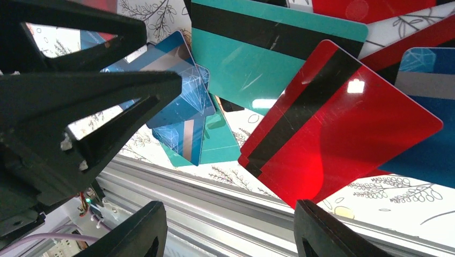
Quick one: lateral offset from the jaws to the blue VIP card located at (425, 77)? Give it in millimeters. Roughly is fine. Answer: 68 mm to the right
The blue VIP card located at (425, 77) - up or down from the tool axis in the wrist image? Answer: up
Tell me how much farther the gripper must advance to line up with the blue VIP card located at (425, 77). Give it in millimeters. Roughly is fine. Answer: 11 mm
